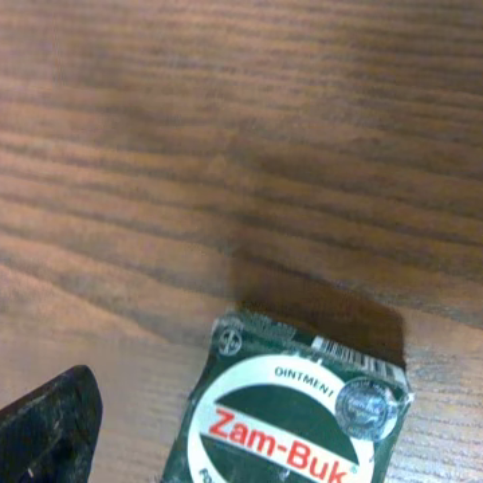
Operator: Lateral shift needed to align the end effector with the small dark green Zam-Buk pack? Answer in a sentence.
Robot: The left/right displacement of the small dark green Zam-Buk pack relative to the tool tip is 0.2 cm left.
Operator: Give the depth of the small dark green Zam-Buk pack relative to the camera. Answer in a sentence.
Robot: The camera is separated from the small dark green Zam-Buk pack by 12.8 cm.
Operator: In the gripper's own coordinates, how far up or down is the small dark green Zam-Buk pack from its approach axis? Answer in a sentence.
Robot: The vertical component of the small dark green Zam-Buk pack's offset from the gripper axis, in the wrist image, is 2.6 cm down.
